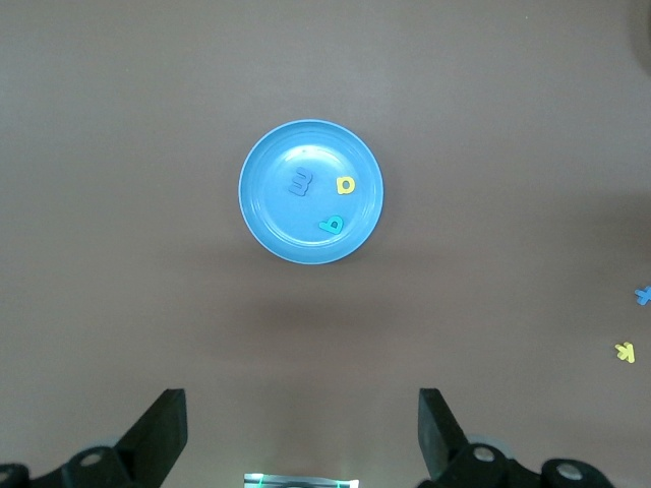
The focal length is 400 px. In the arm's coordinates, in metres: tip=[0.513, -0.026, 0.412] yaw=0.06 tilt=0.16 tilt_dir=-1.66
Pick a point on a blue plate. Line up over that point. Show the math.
Blue plate: pixel (276, 218)
Going straight down, the gripper lands at: (327, 221)
Offset right in the picture ≈ -0.073 m
Offset up in the picture ≈ 0.005 m
Picture right, in the arm's axes = (cos(yaw), sin(yaw)) = (cos(0.06), sin(0.06)) = (0.998, 0.060)
Picture up, in the arm's axes = (-sin(yaw), cos(yaw)) = (-0.060, 0.998)
Move = offset right × picture right + offset up × picture up = -0.073 × (0.998, 0.060) + 0.005 × (-0.060, 0.998) = (-0.073, 0.001) m
Goal = tip + move = (0.513, -0.026) + (-0.073, 0.001) = (0.440, -0.025) m
Length of the move = √((-0.073)² + 0.001²) = 0.073 m
Lined up before the move (within 0.02 m)? 0.073 ≥ 0.02, so no
